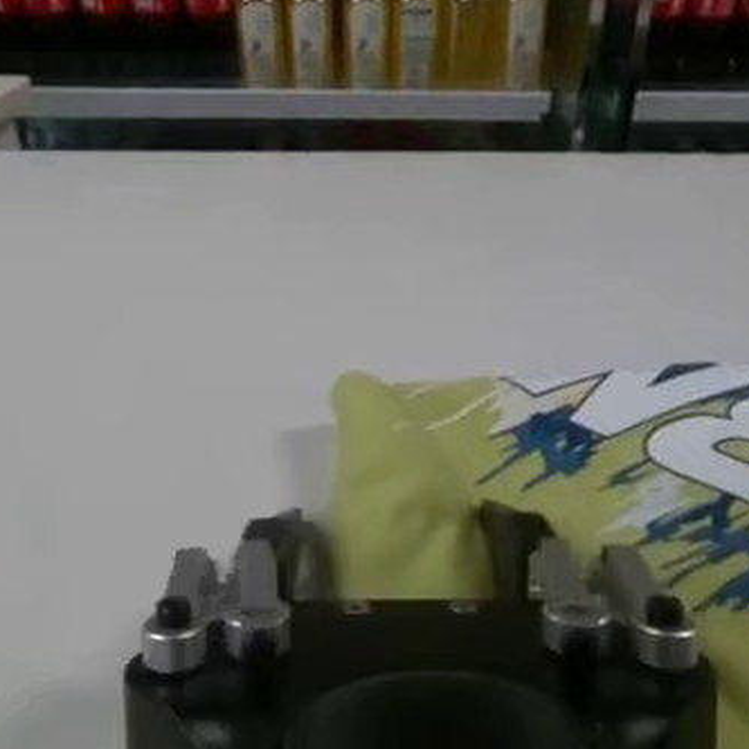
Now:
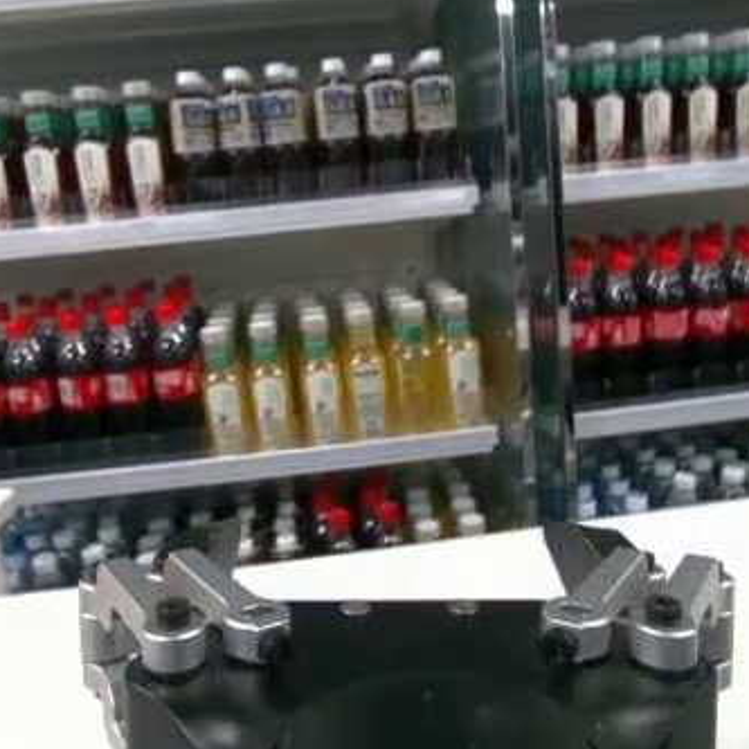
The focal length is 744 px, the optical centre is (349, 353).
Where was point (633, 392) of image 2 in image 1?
[706, 76]
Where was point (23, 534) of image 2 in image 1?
hidden
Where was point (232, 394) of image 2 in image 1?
[268, 18]
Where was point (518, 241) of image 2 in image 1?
out of view
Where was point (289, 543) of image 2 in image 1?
hidden
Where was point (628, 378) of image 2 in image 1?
[705, 59]
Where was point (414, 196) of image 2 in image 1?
out of view
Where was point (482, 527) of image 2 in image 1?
hidden
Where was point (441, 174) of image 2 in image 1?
out of view
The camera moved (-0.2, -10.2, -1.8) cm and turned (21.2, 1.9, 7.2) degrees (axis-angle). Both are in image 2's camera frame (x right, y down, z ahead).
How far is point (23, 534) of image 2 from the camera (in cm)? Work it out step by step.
In image 1: hidden, so can't triangulate
Depth by eye ≈ 122.2 cm
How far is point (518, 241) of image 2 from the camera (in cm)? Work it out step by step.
In image 1: out of view, so can't triangulate
Depth by eye ≈ 97.5 cm
